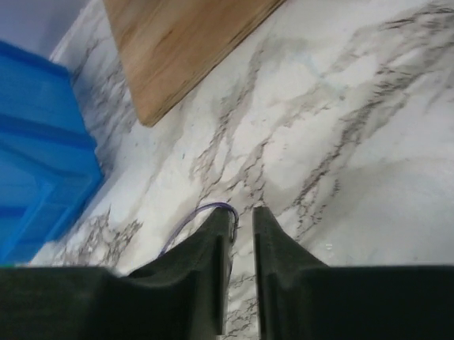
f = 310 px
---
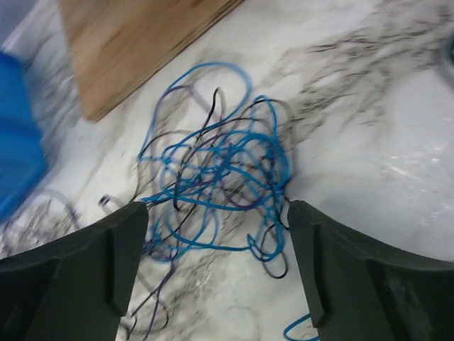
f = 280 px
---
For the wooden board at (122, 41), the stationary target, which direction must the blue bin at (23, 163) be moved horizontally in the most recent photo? right
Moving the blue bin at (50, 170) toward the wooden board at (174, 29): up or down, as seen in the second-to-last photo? up
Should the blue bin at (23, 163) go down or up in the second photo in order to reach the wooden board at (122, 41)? up
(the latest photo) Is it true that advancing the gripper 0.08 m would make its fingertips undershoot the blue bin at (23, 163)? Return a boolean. True
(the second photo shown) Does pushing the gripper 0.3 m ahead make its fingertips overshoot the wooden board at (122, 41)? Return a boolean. True
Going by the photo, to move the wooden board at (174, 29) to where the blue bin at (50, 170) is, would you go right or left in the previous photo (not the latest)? left
